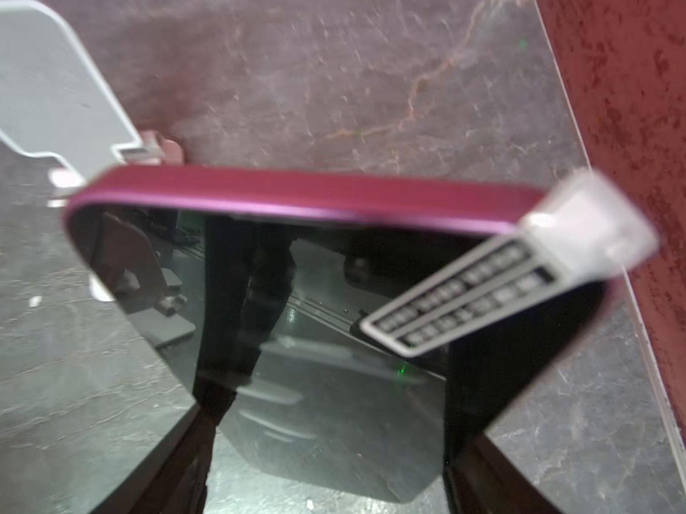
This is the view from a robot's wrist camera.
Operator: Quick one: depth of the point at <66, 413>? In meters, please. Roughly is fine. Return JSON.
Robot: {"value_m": 0.18}
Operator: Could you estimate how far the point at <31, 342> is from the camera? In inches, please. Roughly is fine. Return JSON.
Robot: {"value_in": 7}
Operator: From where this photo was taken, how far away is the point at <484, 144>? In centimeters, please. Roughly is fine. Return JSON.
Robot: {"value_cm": 26}
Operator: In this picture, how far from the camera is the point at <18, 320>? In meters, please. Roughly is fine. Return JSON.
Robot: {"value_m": 0.18}
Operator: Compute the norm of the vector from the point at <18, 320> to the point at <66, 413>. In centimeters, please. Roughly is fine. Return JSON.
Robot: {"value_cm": 7}
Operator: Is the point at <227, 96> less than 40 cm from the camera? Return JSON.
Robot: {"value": true}
